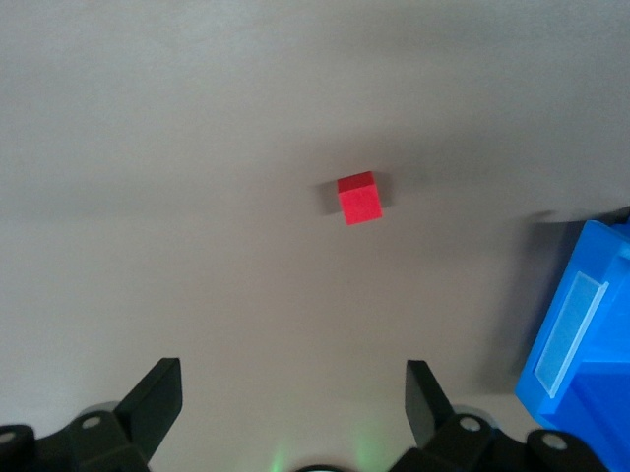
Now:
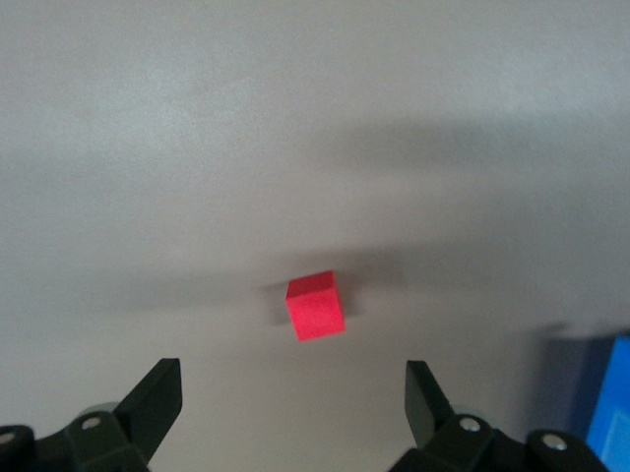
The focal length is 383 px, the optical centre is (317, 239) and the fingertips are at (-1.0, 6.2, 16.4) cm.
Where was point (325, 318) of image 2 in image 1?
[366, 206]
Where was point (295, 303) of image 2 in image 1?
[347, 195]
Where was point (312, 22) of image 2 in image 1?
out of view
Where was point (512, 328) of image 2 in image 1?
[509, 215]
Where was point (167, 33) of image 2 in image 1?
out of view
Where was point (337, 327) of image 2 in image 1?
[376, 214]
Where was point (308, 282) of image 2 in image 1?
[353, 180]
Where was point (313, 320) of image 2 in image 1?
[357, 207]
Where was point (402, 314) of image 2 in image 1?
[425, 204]
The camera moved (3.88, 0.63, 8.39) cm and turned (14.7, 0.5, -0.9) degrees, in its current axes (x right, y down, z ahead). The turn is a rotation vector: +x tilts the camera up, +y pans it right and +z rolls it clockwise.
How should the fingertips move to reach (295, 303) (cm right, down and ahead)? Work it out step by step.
In image 1: (347, 195)
Lens distortion: small
Without the rotation = (347, 195) rotated by (-14.7, -0.5, 0.9) degrees = (344, 294)
Shift in x = 344 - 295 = 49 px
Pixels from centre = 344 - 317 = 27 px
Depth = (focal length · move right - pixels from centre · move ahead) / shift = (383 · 3.88 - 27 · 8.39) / 49 = (1486.04 - 226.53) / 49 = 1259.51 / 49 = 25.7 cm
Right of the camera = (x - centre x) · depth / focal length = (295 - 317) · 25.7 / 383 = -1.5 cm
Down from the camera = (y - centre y) · depth / focal length = (303 - 239) · 25.7 / 383 = 4.3 cm
Offset = (right, down, depth) - fingertips = (-1.5, 4.3, 25.7) - (-1.0, 6.2, 16.4) = (-0.5, -1.9, 9.3) cm
Is that point where the fingertips would close? no
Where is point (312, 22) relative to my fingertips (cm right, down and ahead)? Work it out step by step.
In image 1: out of view, so can't triangulate
Depth by eye ≈ 23.8 cm
Right of the camera ≈ -0.3 cm
Down from the camera ≈ -13.7 cm
Offset = (right, down, depth) - fingertips = (-0.3, -13.7, 23.8) - (-1.0, 6.2, 16.4) = (0.7, -19.9, 7.4) cm
Is that point where the fingertips would close? no
